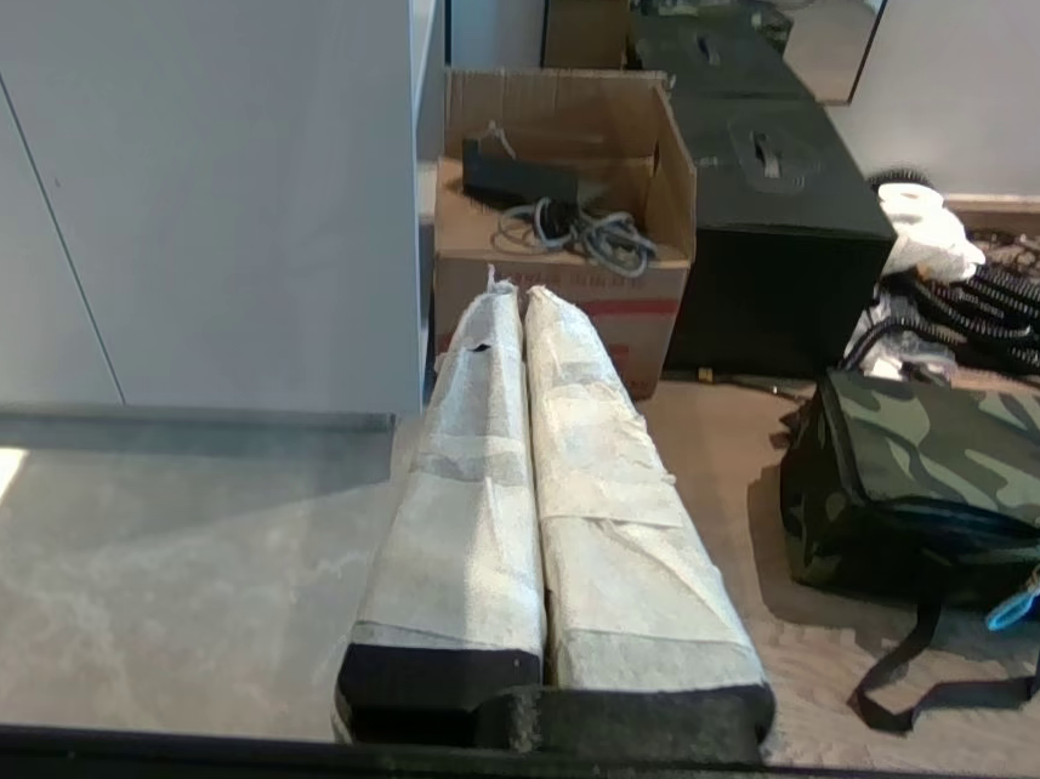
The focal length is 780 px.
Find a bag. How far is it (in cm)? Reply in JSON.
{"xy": [975, 501], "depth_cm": 74.5}
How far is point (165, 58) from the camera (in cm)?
62.7
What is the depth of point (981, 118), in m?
1.27
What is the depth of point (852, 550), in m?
0.81
